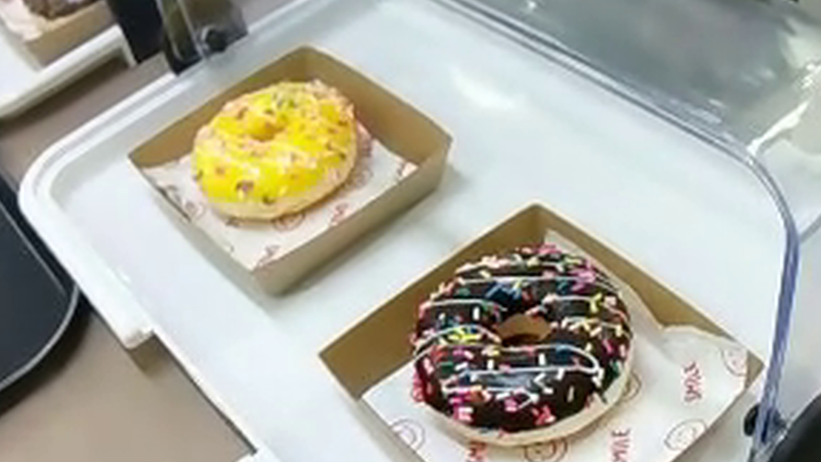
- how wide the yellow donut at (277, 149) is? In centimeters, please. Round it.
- I'd estimate 9 centimeters.
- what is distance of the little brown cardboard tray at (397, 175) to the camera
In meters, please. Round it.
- That's 0.54 meters.
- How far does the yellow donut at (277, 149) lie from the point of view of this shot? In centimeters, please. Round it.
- 52 centimeters.
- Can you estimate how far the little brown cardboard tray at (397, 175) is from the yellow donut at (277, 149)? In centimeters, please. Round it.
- About 7 centimeters, straight-line.
